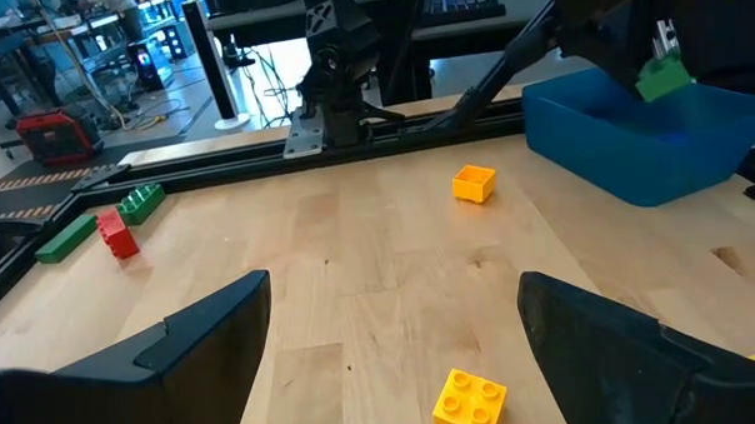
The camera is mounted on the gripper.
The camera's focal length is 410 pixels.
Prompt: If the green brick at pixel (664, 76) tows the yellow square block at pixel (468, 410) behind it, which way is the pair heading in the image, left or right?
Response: right

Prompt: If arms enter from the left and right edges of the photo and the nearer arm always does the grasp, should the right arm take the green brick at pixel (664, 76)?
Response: yes

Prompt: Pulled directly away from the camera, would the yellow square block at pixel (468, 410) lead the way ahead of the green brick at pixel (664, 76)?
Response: no

